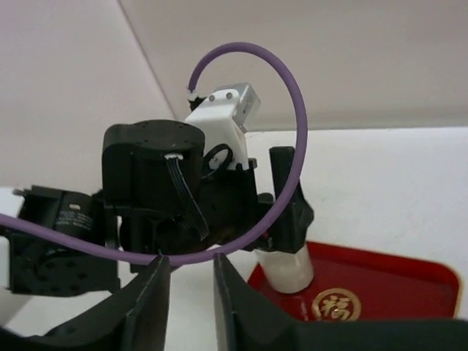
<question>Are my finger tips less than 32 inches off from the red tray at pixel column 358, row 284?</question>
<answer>yes</answer>
